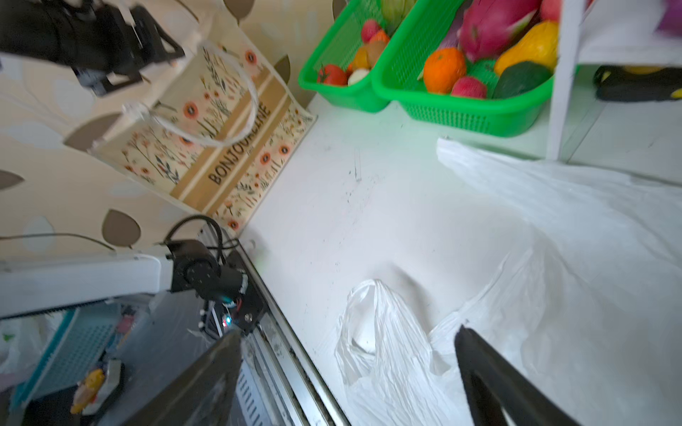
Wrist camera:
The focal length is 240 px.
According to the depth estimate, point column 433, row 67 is 0.390 metres from the camera.
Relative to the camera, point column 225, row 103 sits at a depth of 0.495 metres.
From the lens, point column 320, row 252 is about 0.428 metres away.
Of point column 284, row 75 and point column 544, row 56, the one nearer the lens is point column 544, row 56.
